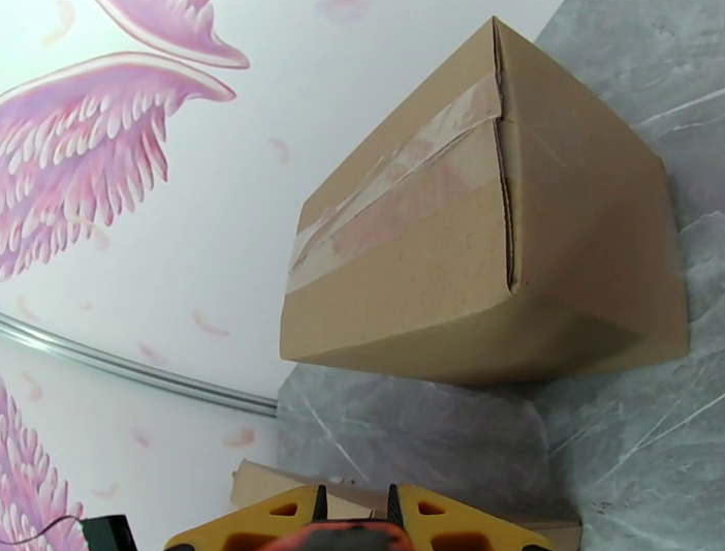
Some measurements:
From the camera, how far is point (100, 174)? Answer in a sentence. Its depth is about 49.4 centimetres.
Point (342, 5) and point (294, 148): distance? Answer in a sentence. They're about 18.3 centimetres apart.
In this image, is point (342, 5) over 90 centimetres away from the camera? no
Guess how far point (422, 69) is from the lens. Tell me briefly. Close to 44.1 centimetres.
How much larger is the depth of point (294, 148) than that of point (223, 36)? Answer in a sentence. My estimate is 10.3 centimetres.
